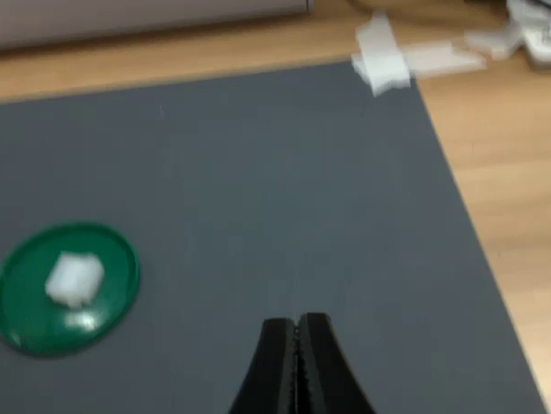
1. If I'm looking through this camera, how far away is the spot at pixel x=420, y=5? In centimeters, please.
46.9 centimeters
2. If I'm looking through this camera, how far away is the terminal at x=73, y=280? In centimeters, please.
31.5 centimeters
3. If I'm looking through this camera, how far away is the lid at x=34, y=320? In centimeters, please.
31.8 centimeters
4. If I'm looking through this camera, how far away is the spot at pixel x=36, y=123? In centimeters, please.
42.1 centimeters
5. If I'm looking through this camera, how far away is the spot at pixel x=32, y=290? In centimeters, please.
33.0 centimeters
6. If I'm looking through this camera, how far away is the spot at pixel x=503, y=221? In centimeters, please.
33.9 centimeters
